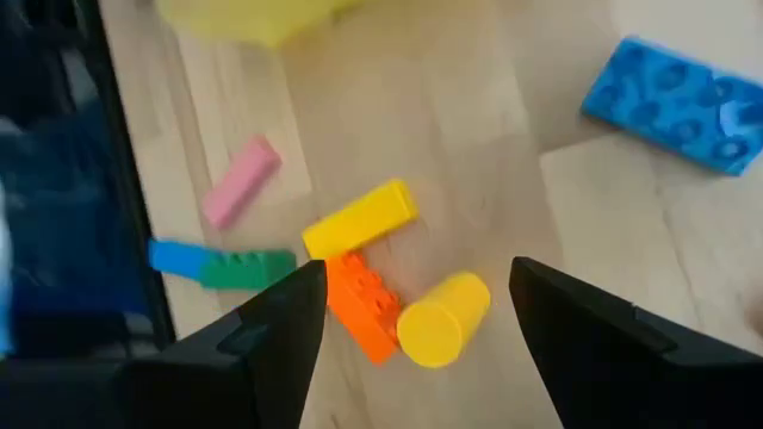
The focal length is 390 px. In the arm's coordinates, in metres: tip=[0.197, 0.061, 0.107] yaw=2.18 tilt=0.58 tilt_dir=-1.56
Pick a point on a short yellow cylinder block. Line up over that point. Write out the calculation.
Short yellow cylinder block: pixel (444, 318)
Where the gripper would land: (500, 242)
Error right in the picture: about -0.010 m
Error up in the picture: about -0.026 m
Picture right, in the arm's axes = (cos(yaw), sin(yaw)) = (cos(2.18), sin(2.18)) = (-0.572, 0.820)
Picture up, in the arm's axes = (-sin(yaw), cos(yaw)) = (-0.820, -0.572)
Move = error right * picture right + error up * picture up = -0.010 * (-0.572, 0.820) + (-0.026) * (-0.820, -0.572) = (0.027, 0.007) m
Target = tip + move = (0.197, 0.061) + (0.027, 0.007) = (0.224, 0.068) m
Length of the move = sqrt(0.027^2 + 0.007^2) = 0.028 m
Lined up before the move (within 0.02 m)? 0.028 >= 0.02, so no
